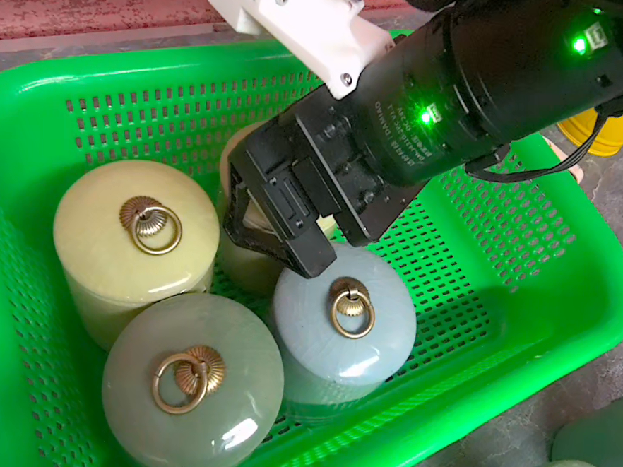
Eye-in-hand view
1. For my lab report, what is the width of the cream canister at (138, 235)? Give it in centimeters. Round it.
8cm.
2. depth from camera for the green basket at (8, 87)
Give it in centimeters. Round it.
26cm.
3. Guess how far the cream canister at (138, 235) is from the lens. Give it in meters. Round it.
0.23m.
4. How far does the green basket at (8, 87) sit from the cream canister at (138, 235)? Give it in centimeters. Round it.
11cm.
